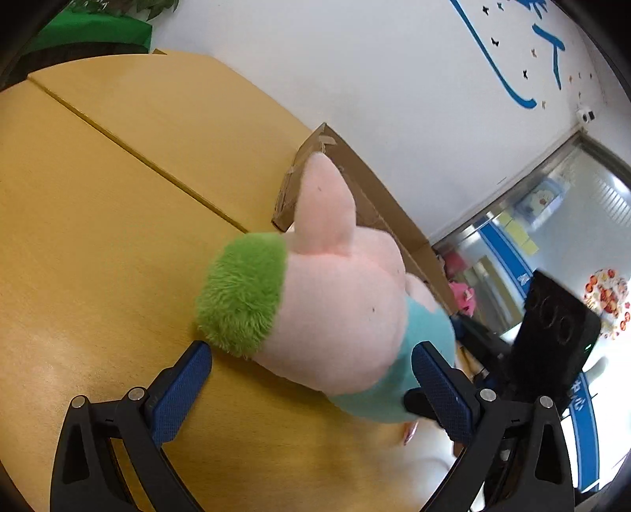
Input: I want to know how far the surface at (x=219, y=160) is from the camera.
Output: About 24.2 centimeters
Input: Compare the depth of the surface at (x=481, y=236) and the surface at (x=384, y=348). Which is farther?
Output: The surface at (x=481, y=236)
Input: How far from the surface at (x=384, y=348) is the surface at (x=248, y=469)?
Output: About 10.0 centimeters
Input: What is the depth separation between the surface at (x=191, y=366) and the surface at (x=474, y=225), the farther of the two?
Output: About 102.0 centimeters
